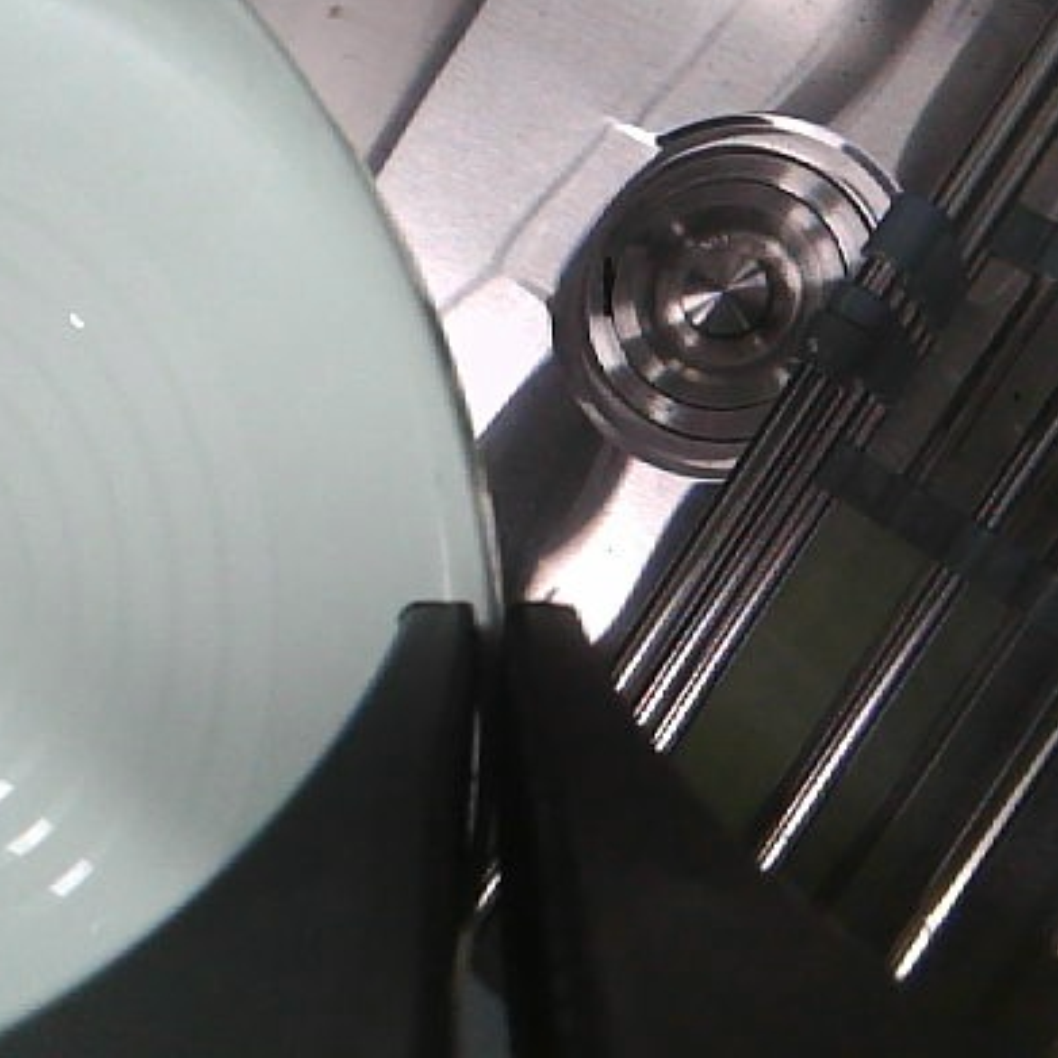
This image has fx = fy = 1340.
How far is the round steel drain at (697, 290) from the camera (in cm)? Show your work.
Real span ≈ 13.3 cm
Edge pixels: (607, 435), (802, 123)
Apparent span = √((802 − 607)² + (435 − 123)²) = 368 px
Depth = focal length × real span / apparent span = 1340 × 13.3 / 368 = 48.4 cm
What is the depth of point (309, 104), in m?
0.12
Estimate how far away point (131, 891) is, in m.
0.15
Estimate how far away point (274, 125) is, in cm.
13.0
